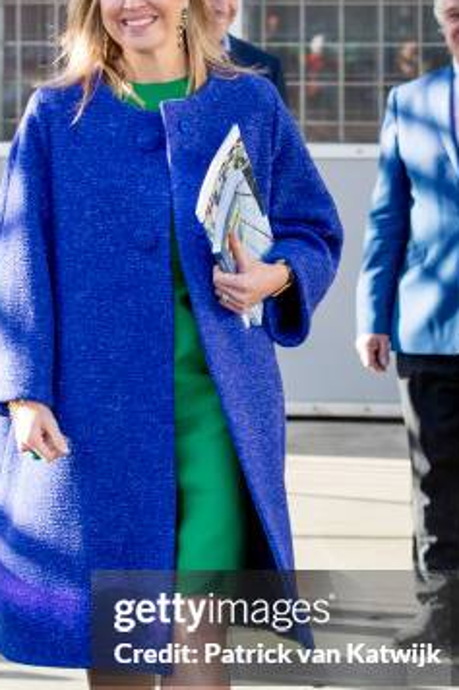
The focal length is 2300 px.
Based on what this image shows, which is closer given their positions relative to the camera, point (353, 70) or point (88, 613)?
point (88, 613)

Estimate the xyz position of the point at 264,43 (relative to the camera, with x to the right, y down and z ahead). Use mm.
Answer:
(184, -1596, 12277)

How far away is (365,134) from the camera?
12.3 metres

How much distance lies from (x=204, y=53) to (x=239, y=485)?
0.84 m

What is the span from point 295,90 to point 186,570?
8.18 m

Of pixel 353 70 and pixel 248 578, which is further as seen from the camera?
pixel 353 70

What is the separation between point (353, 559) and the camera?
27.4 ft

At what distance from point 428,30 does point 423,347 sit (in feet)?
18.8

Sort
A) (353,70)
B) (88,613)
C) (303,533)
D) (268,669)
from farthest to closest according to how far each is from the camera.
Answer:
(353,70) → (303,533) → (268,669) → (88,613)

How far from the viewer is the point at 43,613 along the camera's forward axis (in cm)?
434

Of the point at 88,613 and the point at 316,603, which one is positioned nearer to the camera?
the point at 88,613

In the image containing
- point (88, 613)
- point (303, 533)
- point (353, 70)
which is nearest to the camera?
point (88, 613)

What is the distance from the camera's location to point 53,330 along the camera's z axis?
4307 millimetres

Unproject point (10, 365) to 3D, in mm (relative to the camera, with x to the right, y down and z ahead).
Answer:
(-409, 38, 4291)

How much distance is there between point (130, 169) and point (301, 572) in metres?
3.78

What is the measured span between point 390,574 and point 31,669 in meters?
1.84

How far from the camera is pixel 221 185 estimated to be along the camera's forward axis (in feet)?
13.8

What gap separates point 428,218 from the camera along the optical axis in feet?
22.0

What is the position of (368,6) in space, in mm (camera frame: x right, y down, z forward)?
(730, -1769, 12146)

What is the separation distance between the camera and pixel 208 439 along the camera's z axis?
4.31 meters

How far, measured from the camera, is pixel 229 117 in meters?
4.40

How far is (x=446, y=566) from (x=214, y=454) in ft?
8.34

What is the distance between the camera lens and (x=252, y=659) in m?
6.16
